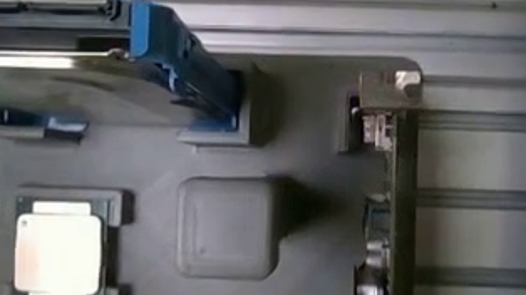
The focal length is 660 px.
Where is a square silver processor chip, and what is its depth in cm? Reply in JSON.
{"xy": [57, 245], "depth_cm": 31.7}
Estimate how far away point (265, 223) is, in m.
0.190
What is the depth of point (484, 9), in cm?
33.8
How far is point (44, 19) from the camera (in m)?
0.186
